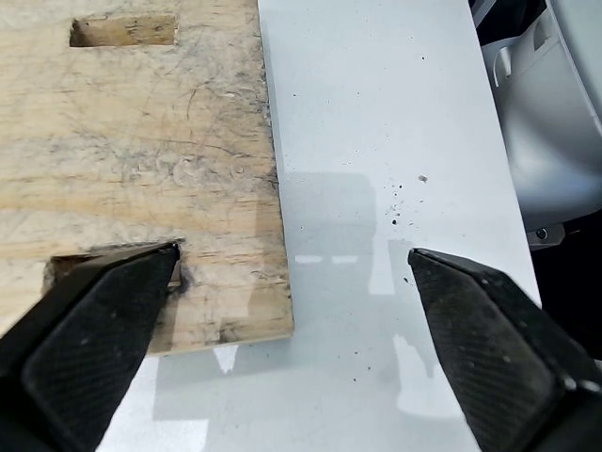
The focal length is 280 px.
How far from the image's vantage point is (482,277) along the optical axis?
89 millimetres

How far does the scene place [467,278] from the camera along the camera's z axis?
0.288 feet

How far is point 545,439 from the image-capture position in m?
0.113
